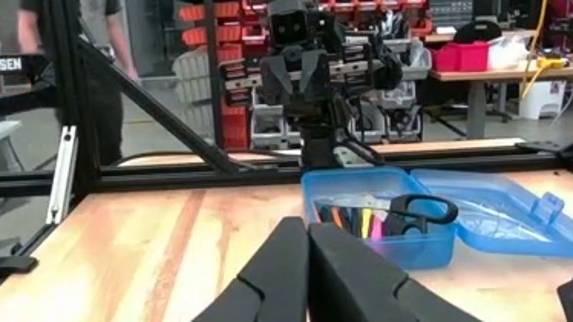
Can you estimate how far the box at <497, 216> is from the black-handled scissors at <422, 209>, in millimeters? Just about 128 mm.
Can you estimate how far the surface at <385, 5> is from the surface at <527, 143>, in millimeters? Just about 1550 mm.
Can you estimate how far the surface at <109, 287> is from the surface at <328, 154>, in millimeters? Just about 383 mm.
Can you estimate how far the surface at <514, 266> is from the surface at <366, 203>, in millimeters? Just about 189 mm.
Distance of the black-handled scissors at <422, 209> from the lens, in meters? That's 0.536 m.
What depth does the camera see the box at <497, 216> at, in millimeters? Its depth is about 605 mm.
